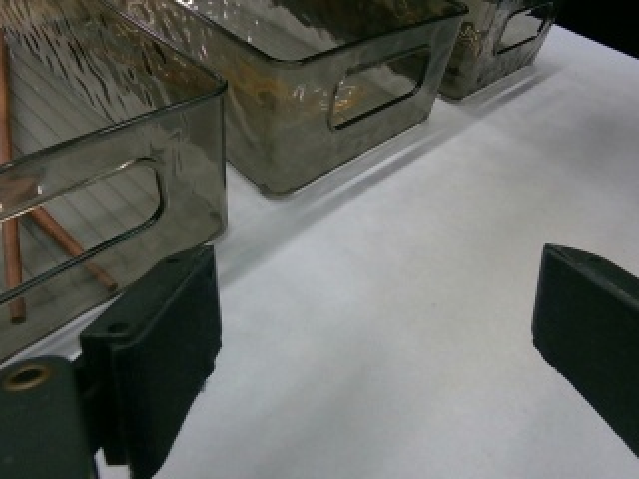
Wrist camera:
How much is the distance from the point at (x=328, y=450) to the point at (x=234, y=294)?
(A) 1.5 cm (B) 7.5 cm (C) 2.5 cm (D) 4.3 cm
B
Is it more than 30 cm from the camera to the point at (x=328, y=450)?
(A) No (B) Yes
A
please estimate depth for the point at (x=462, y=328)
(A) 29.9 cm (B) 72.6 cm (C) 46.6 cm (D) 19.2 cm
D
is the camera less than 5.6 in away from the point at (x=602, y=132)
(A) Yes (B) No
B
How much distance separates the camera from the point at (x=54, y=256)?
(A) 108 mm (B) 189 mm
B
